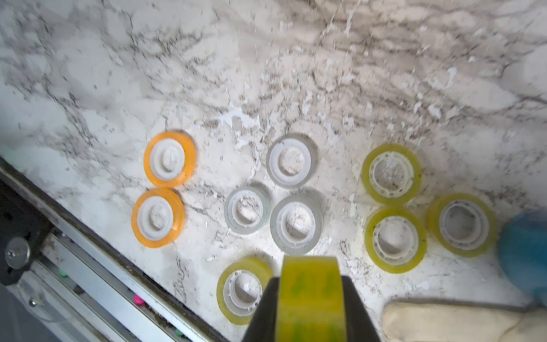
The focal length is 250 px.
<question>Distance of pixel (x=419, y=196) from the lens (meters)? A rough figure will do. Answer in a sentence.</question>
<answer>Relative to the camera, pixel (x=419, y=196) sits at a depth of 0.21 m.</answer>
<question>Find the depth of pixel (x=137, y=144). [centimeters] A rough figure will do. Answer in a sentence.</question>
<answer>The camera is separated from pixel (x=137, y=144) by 29 cm.</answer>
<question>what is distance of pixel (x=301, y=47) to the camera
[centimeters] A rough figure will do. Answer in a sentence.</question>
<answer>The z-distance from the camera to pixel (x=301, y=47) is 24 cm.</answer>
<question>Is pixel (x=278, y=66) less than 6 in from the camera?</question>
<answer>No.</answer>
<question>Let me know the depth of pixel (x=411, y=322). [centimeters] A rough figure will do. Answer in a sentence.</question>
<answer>Pixel (x=411, y=322) appears at a camera distance of 20 cm.</answer>
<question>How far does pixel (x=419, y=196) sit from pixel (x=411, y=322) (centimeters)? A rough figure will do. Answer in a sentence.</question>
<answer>The real-world distance between pixel (x=411, y=322) and pixel (x=419, y=196) is approximately 10 cm.</answer>
